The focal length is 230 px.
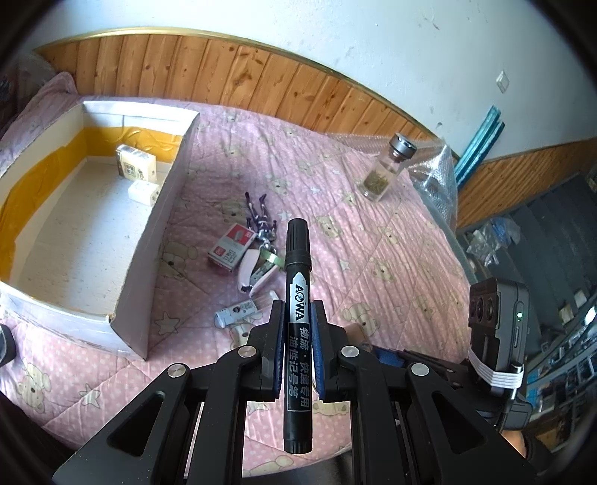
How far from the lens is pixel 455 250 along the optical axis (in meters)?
0.650

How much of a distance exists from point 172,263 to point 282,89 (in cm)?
59.6

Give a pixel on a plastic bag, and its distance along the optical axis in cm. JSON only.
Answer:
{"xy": [435, 179], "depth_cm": 83.5}

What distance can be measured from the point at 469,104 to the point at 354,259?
91.4cm

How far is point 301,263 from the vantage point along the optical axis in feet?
0.420

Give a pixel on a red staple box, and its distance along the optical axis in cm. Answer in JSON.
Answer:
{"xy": [230, 251], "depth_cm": 28.4}

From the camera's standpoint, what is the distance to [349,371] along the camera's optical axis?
0.073 metres

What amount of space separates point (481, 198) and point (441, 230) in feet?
3.067

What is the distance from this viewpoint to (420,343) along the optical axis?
1.112 feet

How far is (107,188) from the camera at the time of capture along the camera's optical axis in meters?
0.262

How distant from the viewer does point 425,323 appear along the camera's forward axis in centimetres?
37.5

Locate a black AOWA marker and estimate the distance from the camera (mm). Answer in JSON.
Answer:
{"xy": [297, 295], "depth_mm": 117}

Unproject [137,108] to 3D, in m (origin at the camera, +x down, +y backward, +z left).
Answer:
(-0.204, -0.232, 0.231)

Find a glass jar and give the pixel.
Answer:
(388, 174)

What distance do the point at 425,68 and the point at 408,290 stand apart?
0.749 m

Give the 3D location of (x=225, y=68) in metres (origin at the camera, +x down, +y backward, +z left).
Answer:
(-0.503, -0.480, 0.196)

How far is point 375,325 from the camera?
324 mm

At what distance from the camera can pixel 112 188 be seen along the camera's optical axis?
0.877 ft

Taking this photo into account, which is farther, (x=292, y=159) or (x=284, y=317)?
(x=292, y=159)

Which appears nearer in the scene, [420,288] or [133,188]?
[133,188]

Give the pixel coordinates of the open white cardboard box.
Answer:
(164,209)

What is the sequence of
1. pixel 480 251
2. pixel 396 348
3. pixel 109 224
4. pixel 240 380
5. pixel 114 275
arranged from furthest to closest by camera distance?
1. pixel 480 251
2. pixel 396 348
3. pixel 109 224
4. pixel 114 275
5. pixel 240 380
